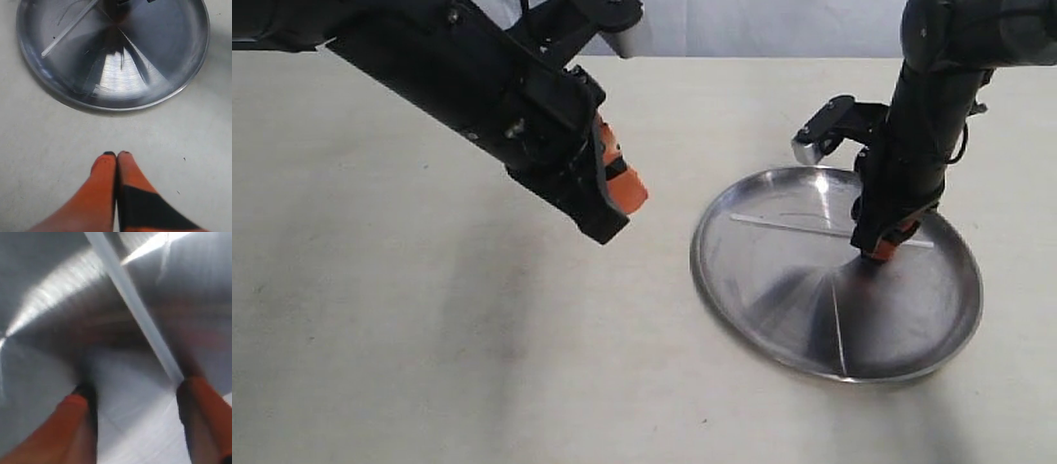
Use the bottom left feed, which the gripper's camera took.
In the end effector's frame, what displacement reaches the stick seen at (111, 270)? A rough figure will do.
0 inches to the left, 2 inches up, 0 inches forward
